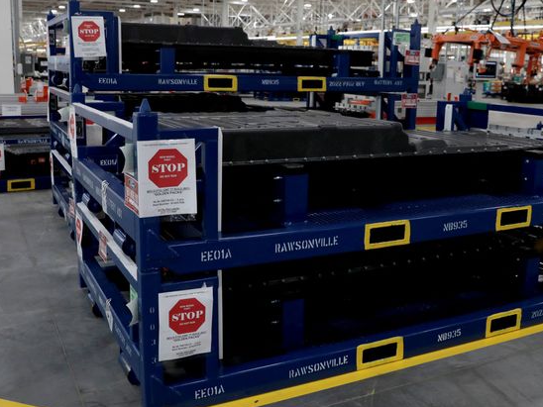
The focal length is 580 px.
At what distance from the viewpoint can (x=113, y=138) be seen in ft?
13.6

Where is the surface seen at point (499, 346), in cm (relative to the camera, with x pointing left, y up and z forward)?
(-140, -88, 355)

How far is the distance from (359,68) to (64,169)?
3.28m

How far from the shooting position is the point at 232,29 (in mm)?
5513

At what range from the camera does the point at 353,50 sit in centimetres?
571

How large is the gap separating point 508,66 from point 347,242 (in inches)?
1624

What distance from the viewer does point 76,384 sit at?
3157 mm

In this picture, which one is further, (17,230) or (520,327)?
(17,230)

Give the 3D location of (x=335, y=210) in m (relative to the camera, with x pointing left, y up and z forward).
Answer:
(-0.36, -0.04, 3.29)

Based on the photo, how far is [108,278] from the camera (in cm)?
395

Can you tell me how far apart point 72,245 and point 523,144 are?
4073mm

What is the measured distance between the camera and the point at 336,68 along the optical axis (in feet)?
18.6

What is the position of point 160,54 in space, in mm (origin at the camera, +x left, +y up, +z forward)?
(939, 1258, 4964)

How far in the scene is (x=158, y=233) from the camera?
259 centimetres

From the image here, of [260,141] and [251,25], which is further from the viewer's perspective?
[251,25]

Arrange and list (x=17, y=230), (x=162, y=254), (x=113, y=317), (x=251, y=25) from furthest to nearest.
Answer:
(x=251, y=25), (x=17, y=230), (x=113, y=317), (x=162, y=254)

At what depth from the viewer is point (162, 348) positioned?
8.98ft

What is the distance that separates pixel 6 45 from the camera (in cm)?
1328

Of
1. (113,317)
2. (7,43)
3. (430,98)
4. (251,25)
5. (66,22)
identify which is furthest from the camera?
(251,25)

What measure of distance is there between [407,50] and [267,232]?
3.70m

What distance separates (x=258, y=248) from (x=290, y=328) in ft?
2.07

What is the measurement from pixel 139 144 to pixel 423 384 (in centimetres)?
193

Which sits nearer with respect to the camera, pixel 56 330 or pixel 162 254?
pixel 162 254
